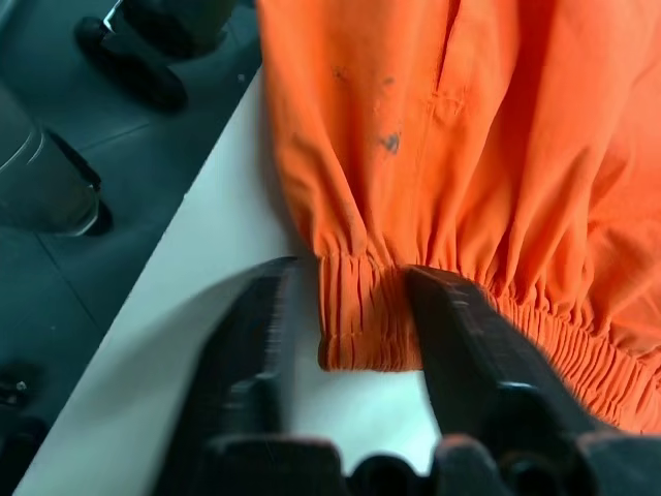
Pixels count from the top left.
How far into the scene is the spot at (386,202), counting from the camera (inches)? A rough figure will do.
4 in
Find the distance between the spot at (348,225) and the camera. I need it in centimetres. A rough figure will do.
9 cm
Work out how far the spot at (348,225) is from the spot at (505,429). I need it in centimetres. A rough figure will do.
5 cm
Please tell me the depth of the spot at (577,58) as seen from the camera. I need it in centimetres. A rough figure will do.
10 cm
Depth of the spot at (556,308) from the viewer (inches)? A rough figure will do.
5 in
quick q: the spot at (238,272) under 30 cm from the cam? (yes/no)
Yes
